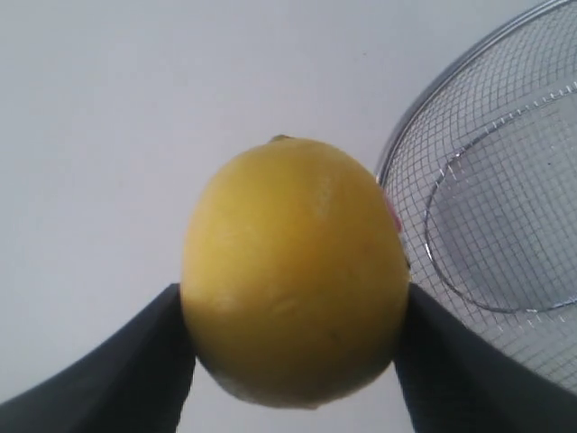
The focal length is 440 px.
1. Please give distance of the yellow lemon seen at (297, 275) from pixel (186, 22).
25.5 cm
2. Give me the range from the camera to pixel (455, 407).
7.9 cm
3. distance pixel (306, 314) and pixel (87, 74)
25.8 cm
4. What's the camera-distance offset of pixel (87, 74) beyond pixel (306, 314)?
19.7 cm
5. how far away is the yellow lemon seen at (297, 275) from the camera in this shot
9.1 cm
